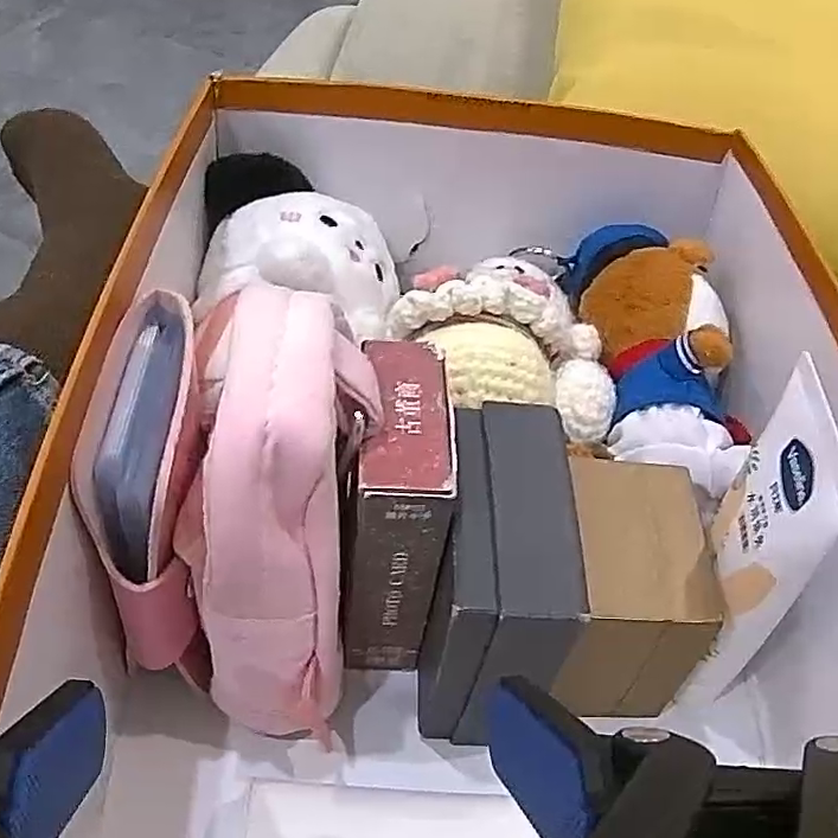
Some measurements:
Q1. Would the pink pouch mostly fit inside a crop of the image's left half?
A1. yes

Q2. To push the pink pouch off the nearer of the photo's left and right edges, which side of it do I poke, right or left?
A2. right

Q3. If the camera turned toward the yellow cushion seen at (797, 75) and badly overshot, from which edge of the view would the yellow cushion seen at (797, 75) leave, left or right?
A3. left

